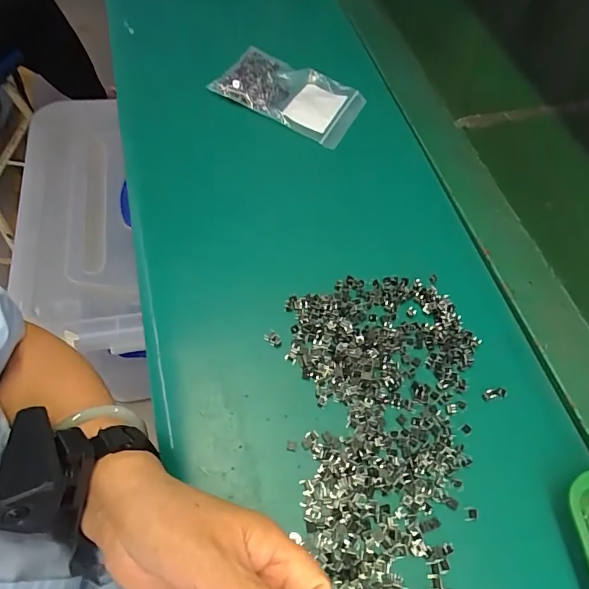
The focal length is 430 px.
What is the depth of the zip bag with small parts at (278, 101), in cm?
47.2
